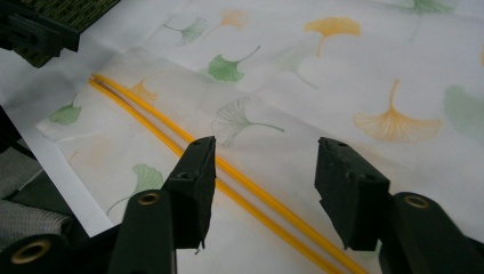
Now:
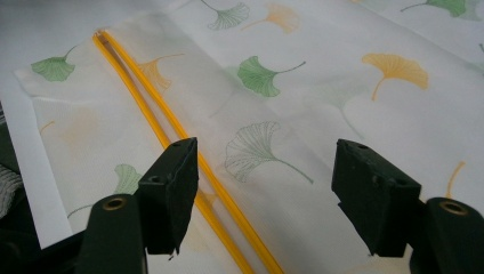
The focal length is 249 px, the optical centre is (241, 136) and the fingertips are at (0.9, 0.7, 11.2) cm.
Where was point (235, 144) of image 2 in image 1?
[217, 122]
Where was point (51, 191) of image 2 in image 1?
[89, 201]
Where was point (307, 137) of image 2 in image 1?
[272, 100]
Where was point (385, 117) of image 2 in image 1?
[331, 66]
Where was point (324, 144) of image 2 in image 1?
[287, 101]
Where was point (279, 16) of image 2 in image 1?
[231, 18]
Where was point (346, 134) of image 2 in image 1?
[303, 89]
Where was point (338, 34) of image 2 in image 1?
[281, 16]
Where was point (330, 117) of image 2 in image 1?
[287, 80]
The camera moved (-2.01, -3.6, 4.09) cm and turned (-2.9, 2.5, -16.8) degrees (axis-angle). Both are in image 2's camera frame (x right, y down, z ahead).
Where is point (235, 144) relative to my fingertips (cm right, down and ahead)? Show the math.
Same point in image 1: (217, 122)
Lens distortion: small
With the camera's turn undone = (217, 122) rotated by (2.9, -2.5, 16.8) degrees = (213, 101)
Parallax in y = 101 - 144 = -43 px
Pixels from centre = 101 - 136 = -35 px
Depth = (focal length · move down - pixels from centre · move ahead) / parallax = (249 · (-3.6) - (-35) · 4.09) / (-43) = (-896.4 - (-143.15)) / (-43) = -753.25 / (-43) = 17.5 cm
Right of the camera = (x - centre x) · depth / focal length = (235 - 241) · 17.5 / 249 = -0.4 cm
Down from the camera = (y - centre y) · depth / focal length = (144 - 136) · 17.5 / 249 = 0.6 cm
From the fingertips = (right, down, depth) - fingertips = (-0.4, 0.6, 17.5) - (0.9, 0.7, 11.2) = (-1.3, -0.1, 6.3) cm
If I closed now, would that point be between the fingertips? no
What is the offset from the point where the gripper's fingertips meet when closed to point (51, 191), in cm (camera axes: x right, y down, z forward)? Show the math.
Same point in image 1: (89, 201)
Lens distortion: small
With the camera's turn undone = (89, 201) rotated by (2.9, -2.5, 16.8) degrees = (64, 141)
Parallax in y = 141 - 191 = -50 px
Pixels from centre = 141 - 136 = 5 px
Depth = (focal length · move down - pixels from centre · move ahead) / parallax = (249 · (-3.6) - 5 · 4.09) / (-50) = (-896.4 - 20.45) / (-50) = -916.85 / (-50) = 18.3 cm
Right of the camera = (x - centre x) · depth / focal length = (51 - 241) · 18.3 / 249 = -14.0 cm
Down from the camera = (y - centre y) · depth / focal length = (191 - 136) · 18.3 / 249 = 4.0 cm
From the fingertips = (right, down, depth) - fingertips = (-14.0, 4.0, 18.3) - (0.9, 0.7, 11.2) = (-14.9, 3.3, 7.1) cm
If I closed now, would that point be between the fingertips? no
